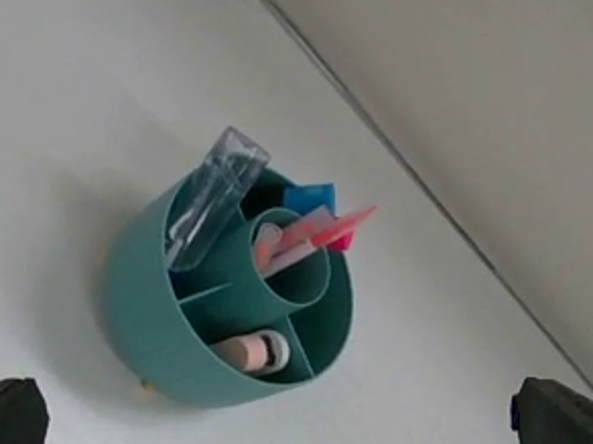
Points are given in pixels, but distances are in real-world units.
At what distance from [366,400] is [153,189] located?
0.24 m

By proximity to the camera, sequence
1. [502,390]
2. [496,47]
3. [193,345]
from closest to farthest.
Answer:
[193,345]
[496,47]
[502,390]

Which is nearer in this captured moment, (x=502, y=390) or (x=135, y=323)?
(x=135, y=323)

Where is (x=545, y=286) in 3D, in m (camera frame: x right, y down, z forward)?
(0.272, 0.071, 0.861)

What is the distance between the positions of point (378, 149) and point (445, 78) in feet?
0.29

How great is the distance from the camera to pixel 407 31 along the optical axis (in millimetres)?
745

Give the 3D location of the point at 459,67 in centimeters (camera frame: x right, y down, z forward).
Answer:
(15.0, -14.0, 74.5)

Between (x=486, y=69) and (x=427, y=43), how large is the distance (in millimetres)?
59

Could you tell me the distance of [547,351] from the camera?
831mm

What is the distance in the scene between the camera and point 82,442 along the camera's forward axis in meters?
0.47

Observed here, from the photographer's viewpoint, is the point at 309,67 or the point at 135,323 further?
the point at 309,67

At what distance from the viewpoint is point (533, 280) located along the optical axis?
86.1 cm

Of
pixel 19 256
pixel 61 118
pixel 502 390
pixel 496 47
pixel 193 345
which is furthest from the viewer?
pixel 502 390

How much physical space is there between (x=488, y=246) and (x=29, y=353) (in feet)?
1.76

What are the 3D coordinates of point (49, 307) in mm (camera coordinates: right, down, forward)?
(-152, 53, 490)

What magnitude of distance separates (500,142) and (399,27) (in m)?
0.15

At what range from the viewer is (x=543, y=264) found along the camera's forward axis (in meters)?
0.84

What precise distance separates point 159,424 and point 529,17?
45.5cm

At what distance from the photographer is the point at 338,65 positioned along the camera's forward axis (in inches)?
31.43

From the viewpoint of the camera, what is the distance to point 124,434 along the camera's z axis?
0.49 metres

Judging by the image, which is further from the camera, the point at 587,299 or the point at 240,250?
the point at 587,299

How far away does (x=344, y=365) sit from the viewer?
2.072ft

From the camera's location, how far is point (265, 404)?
56.5 centimetres
